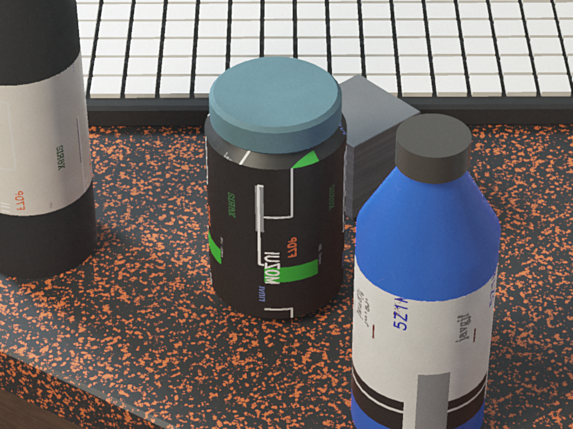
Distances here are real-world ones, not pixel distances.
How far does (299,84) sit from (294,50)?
0.208 m

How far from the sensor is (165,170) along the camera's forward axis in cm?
94.1

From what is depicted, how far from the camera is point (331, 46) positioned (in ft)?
3.296

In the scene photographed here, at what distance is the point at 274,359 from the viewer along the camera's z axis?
827 millimetres

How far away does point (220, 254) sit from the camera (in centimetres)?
83.2

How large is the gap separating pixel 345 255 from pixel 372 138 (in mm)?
60

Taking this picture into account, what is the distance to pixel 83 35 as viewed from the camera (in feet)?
3.327

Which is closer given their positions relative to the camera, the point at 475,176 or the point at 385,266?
the point at 385,266

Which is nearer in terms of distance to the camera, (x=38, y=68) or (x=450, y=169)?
(x=450, y=169)

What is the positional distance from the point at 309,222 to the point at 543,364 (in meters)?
0.128

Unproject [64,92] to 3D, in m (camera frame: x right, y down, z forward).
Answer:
(-0.103, -0.056, 0.816)

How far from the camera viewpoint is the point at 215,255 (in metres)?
0.839

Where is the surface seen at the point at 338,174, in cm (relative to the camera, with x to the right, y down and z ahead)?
(2.4, -1.8, 80.7)

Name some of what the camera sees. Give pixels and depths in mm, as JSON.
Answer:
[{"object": "bottle", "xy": [424, 286], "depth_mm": 715}]

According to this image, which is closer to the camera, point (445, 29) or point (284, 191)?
point (284, 191)

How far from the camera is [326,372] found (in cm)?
81.9

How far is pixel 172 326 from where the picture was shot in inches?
33.26

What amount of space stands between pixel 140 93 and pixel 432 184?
0.303 meters
